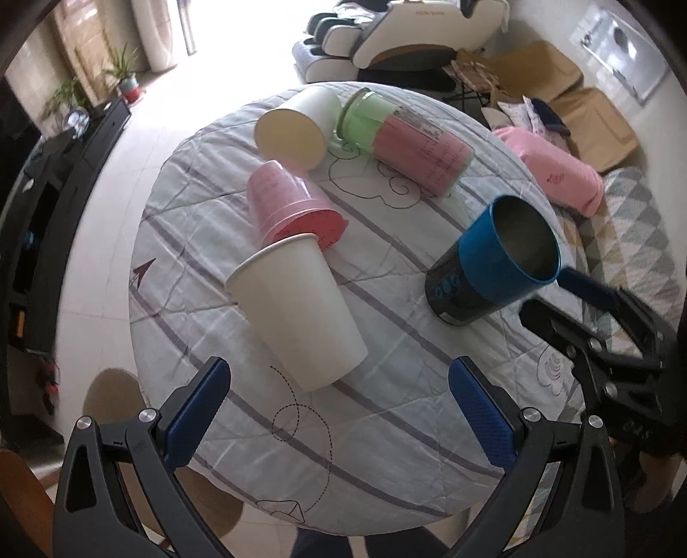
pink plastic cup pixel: (292, 210)
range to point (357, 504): 16.1 centimetres
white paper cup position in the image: (296, 313)
